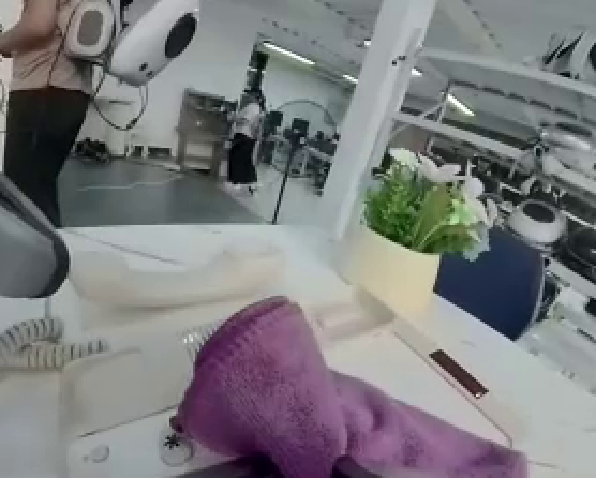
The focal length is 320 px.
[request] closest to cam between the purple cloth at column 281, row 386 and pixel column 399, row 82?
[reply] purple cloth at column 281, row 386
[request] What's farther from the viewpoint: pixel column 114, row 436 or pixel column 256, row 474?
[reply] pixel column 114, row 436
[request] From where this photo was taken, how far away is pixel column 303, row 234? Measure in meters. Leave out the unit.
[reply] 0.577
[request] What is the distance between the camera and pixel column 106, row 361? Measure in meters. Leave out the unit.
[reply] 0.160
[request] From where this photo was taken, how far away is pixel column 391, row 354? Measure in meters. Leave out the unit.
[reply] 0.174
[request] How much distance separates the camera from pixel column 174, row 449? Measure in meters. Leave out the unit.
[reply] 0.115
